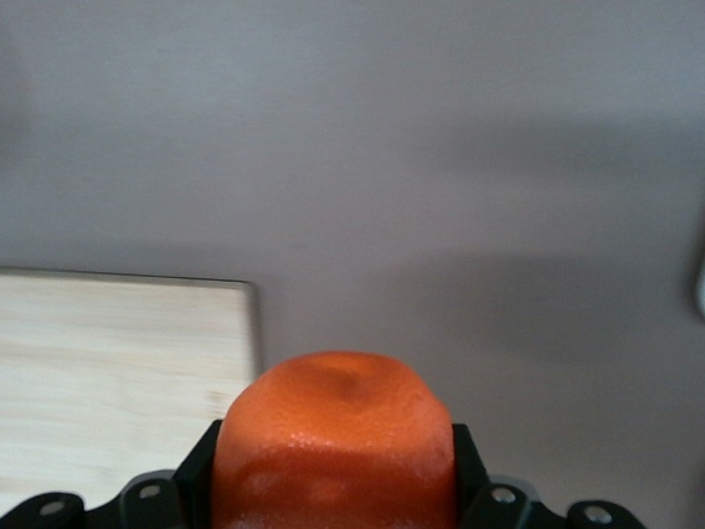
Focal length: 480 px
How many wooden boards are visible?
One
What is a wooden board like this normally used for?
It is normally used as a surface for cutting food.
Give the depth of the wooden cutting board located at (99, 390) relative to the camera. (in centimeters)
37.4 cm
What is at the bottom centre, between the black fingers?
A rounded, shiny orange object, like a fruit
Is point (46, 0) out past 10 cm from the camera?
yes
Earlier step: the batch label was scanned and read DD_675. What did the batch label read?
DD_675
